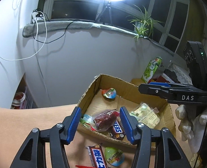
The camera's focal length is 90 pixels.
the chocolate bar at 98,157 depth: 12cm.
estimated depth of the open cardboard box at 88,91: 20cm.
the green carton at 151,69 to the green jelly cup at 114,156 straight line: 86cm.
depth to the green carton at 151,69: 79cm.
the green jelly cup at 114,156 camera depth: 13cm.
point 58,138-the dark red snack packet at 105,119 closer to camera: Point 58,138.
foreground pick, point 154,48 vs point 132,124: Point 132,124.
